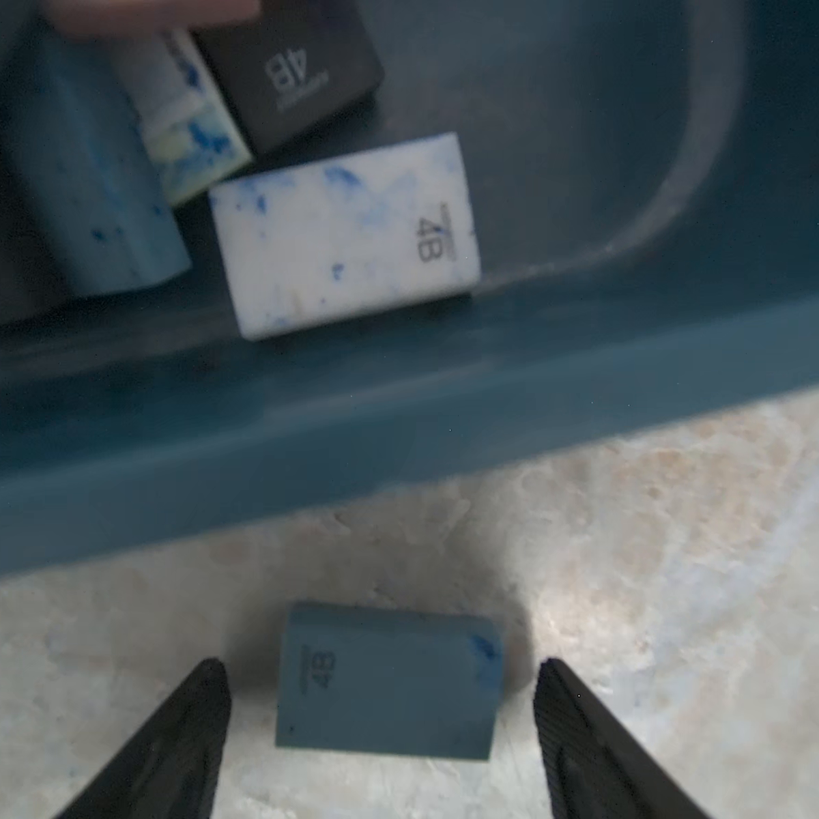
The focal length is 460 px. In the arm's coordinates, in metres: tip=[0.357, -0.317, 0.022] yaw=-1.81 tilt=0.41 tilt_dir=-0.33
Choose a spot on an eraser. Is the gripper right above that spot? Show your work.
Eraser: at (389, 680)
Spot straight below the gripper: (386, 676)
Gap right in the image ≈ 0.000 m
Gap up in the image ≈ 0.002 m
Image right, in the arm's axes = (cos(yaw), sin(yaw)) = (cos(-1.81), sin(-1.81)) = (-0.237, -0.972)
Image up, in the arm's axes = (-sin(yaw), cos(yaw)) = (0.972, -0.237)
Move = gap right × image right + gap up × image up = 0.000 × (-0.237, -0.972) + 0.002 × (0.972, -0.237) = (0.002, 0.000) m
New position = tip + move = (0.357, -0.317) + (0.002, 0.000) = (0.359, -0.317) m
Length of the move = √(0.002² + 0.000²) = 0.002 m
Lined up (within 0.02 m)? 0.002 < 0.02, so yes
